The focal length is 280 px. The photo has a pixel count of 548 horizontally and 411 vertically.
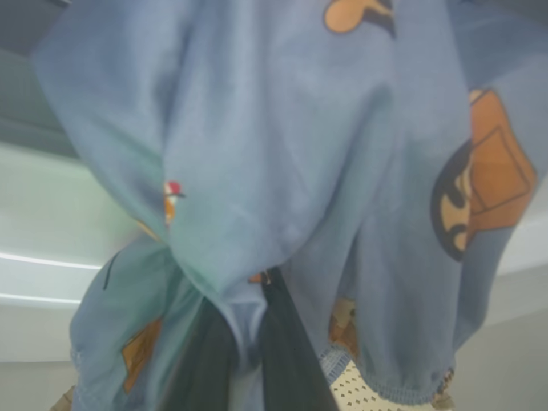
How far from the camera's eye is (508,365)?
1.113 feet

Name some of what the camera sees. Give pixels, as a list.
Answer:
- clothes (289, 142)

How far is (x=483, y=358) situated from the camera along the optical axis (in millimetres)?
340

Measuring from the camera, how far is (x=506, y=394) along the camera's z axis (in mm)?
320

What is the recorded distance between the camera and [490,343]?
0.351 meters

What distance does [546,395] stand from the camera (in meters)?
0.324

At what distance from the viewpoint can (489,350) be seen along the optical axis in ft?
1.135
